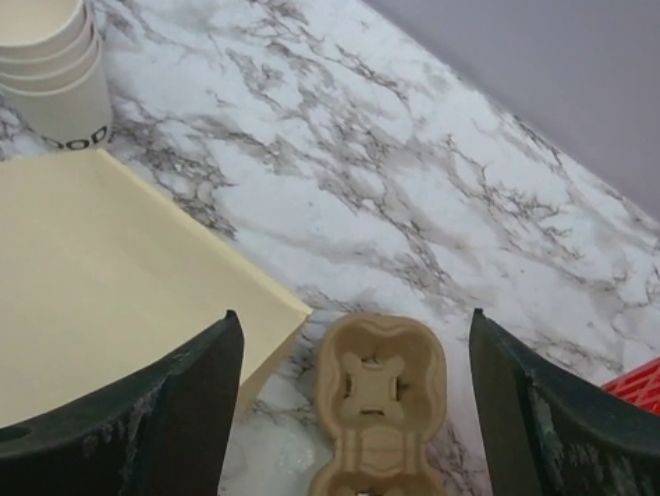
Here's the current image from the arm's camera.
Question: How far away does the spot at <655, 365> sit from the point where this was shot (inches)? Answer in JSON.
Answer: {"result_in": 14.5}

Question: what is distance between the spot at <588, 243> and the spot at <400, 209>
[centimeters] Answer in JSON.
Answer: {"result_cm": 21.6}

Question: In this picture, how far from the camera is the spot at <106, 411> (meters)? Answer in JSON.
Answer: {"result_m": 0.088}

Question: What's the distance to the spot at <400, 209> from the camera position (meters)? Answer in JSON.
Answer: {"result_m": 0.561}

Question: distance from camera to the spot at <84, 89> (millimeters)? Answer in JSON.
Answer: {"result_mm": 447}

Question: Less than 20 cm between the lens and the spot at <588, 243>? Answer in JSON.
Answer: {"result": false}

